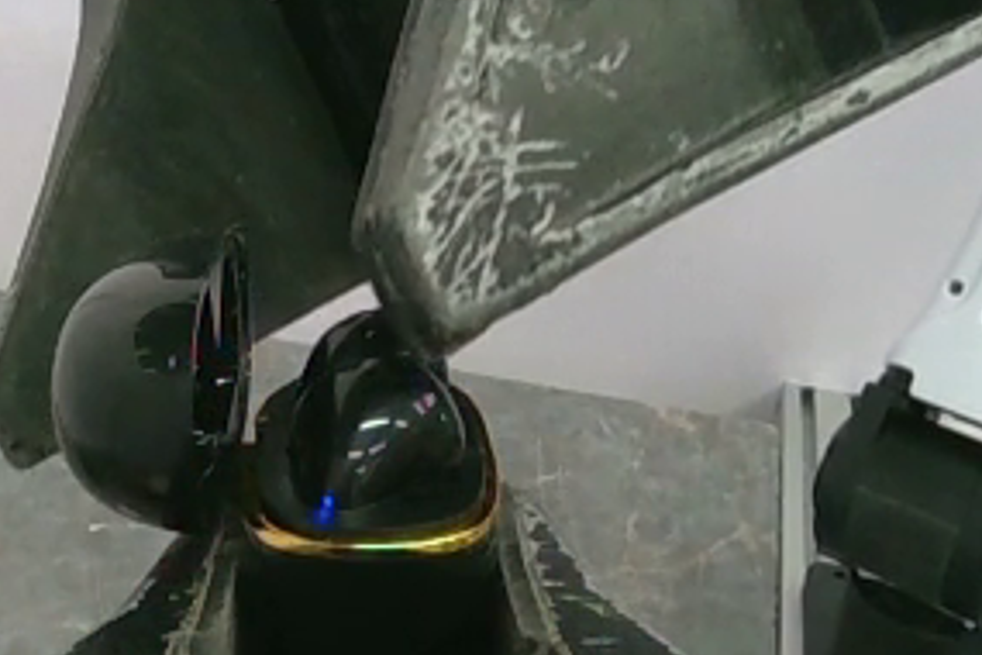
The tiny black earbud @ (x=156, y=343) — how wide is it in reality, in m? 0.016
